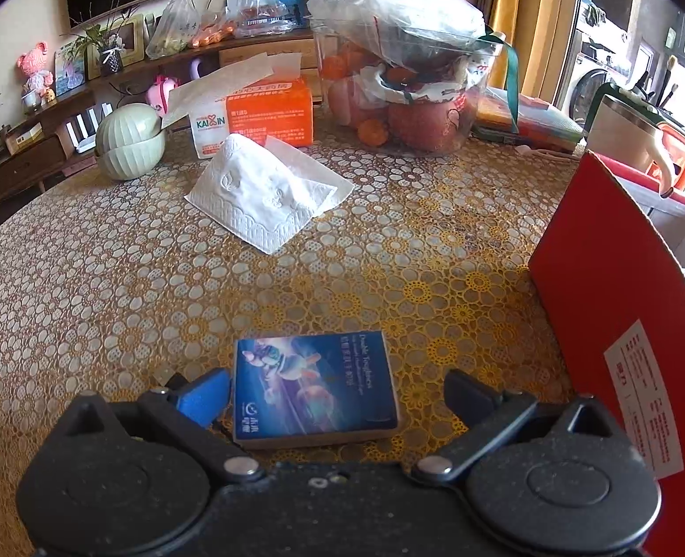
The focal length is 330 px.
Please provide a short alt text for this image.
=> Black gripper jaws on either side of a small blue pack on a lace-patterned tabletop.
Who's closer to the camera, the orange tissue pack at <257, 111> or the small blue pack at <315, 390>?
=> the small blue pack
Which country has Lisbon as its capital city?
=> Lisbon is the capital city of Portugal.
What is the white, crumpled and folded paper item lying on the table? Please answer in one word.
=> Napkin
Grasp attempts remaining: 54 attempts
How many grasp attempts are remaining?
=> There are 54 grasp attempts remaining.
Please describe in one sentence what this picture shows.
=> A black gripper is positioned around a small blue pack on a table with a patterned cover, with a napkin, an orange and white box, a clear container of fruit and a red box also in view.
